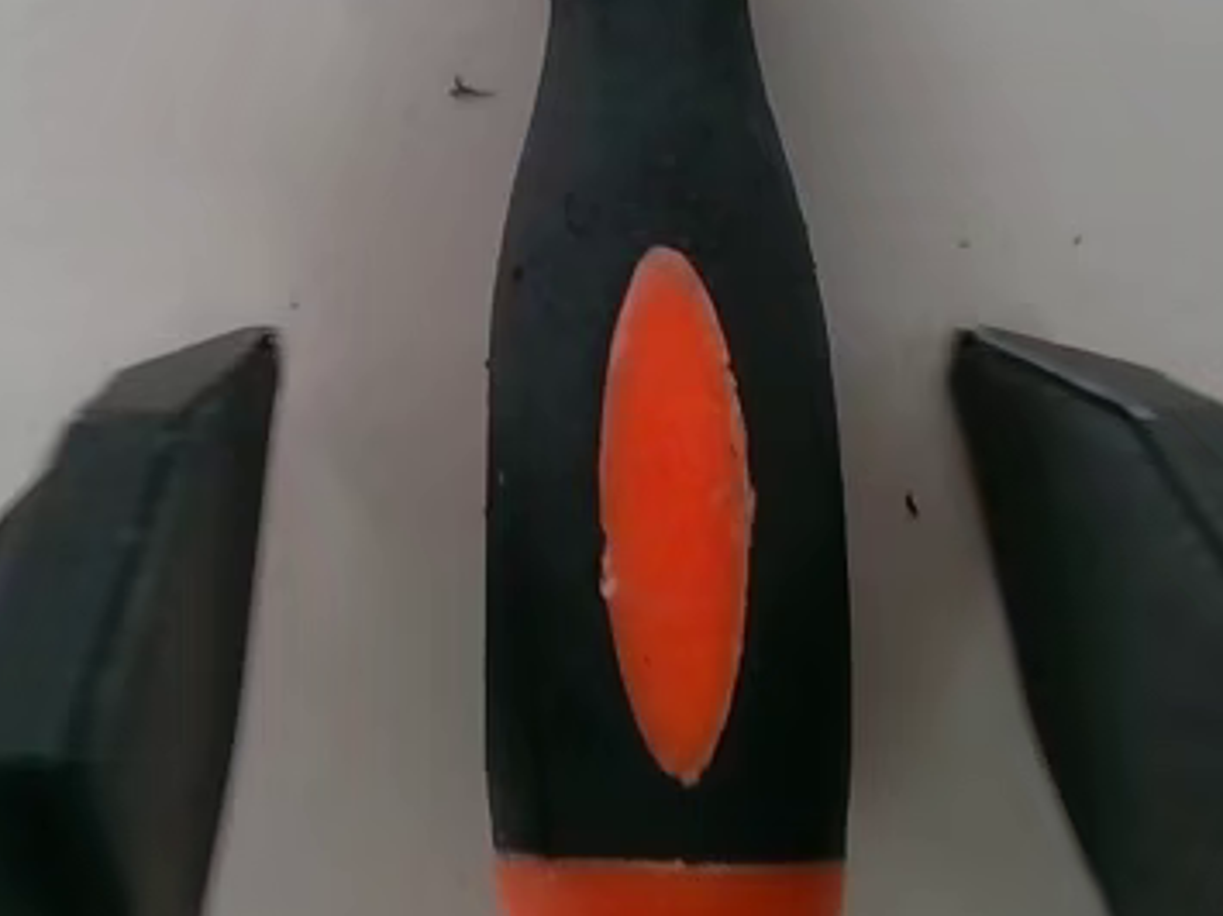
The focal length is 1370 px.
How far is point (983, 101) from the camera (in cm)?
10.4
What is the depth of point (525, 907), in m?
0.083
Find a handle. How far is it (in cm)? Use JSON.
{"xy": [670, 411], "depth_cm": 8.1}
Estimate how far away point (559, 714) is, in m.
0.081
